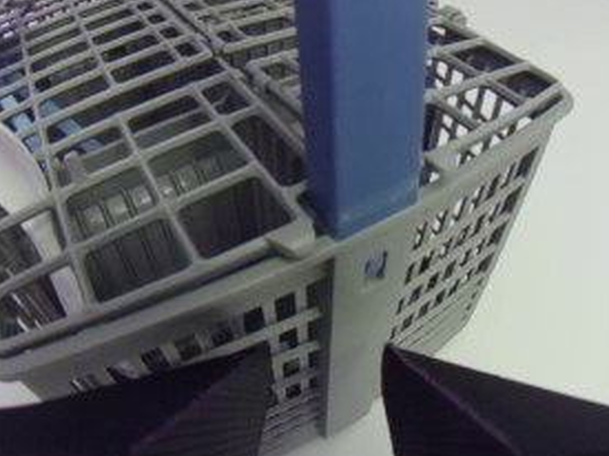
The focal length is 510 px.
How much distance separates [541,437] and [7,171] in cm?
11.4

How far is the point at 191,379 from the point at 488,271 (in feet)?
0.401

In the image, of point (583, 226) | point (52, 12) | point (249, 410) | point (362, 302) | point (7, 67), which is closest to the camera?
point (249, 410)

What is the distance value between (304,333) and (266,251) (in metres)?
0.032

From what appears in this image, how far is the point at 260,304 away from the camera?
0.094 m

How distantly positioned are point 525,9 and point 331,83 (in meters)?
0.470

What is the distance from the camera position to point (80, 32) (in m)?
0.147

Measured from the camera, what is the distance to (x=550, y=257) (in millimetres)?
231

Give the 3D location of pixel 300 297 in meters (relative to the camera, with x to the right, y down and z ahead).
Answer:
(-0.001, 0.014, 0.104)

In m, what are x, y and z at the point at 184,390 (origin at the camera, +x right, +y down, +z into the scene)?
(-0.017, 0.023, 0.068)

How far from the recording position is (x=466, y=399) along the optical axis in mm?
61

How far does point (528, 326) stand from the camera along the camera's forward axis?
206 millimetres

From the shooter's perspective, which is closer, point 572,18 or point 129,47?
point 129,47

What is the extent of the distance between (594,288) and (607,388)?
55 mm

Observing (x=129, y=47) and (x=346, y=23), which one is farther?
(x=129, y=47)

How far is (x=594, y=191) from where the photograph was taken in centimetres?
26.3

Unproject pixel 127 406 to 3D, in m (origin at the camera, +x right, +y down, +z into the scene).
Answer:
(-0.022, 0.022, 0.058)

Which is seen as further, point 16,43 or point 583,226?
point 583,226

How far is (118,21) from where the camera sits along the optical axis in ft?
0.496

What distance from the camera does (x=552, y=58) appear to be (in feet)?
1.212

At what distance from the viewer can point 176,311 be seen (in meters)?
0.083

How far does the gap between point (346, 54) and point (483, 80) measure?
0.234 feet

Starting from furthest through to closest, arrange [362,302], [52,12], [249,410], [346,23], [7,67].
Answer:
[52,12]
[7,67]
[362,302]
[249,410]
[346,23]
